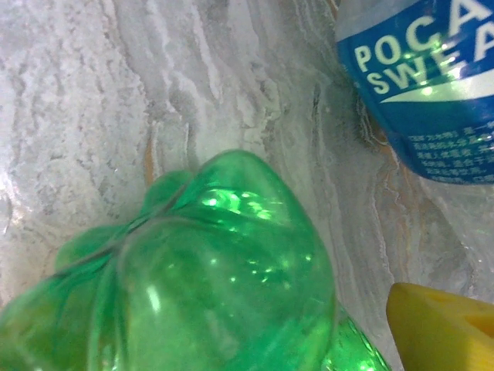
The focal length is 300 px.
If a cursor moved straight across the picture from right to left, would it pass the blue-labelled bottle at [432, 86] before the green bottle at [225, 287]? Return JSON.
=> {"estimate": "yes"}
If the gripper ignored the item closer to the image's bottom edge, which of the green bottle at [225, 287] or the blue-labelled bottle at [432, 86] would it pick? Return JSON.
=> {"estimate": "the blue-labelled bottle"}
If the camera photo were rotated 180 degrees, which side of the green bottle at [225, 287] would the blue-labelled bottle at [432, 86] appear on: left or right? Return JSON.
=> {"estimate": "left"}
